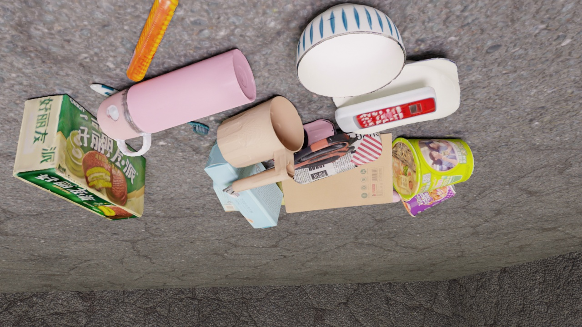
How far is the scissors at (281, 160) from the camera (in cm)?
65.8
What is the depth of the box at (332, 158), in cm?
70.2
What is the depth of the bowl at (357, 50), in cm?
45.6
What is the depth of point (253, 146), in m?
0.571
